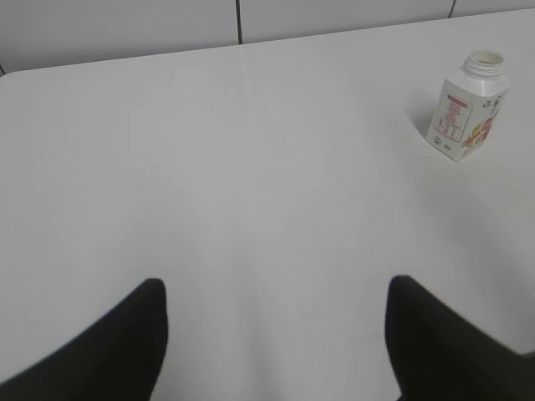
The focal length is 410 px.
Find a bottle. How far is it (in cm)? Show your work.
Pixel: (474, 91)
Edges: (445, 153), (491, 52)
Size in pixels = √((491 − 445)² + (153 − 52)²) = 111 px
True size ≈ 11.7 cm
Distance from the camera = focal length × true size ÷ size in pixels = 410 × 11.7 ÷ 111 = 43.2 cm
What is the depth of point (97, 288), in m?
0.389
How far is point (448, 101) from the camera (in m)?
0.434
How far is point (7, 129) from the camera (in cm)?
56.7
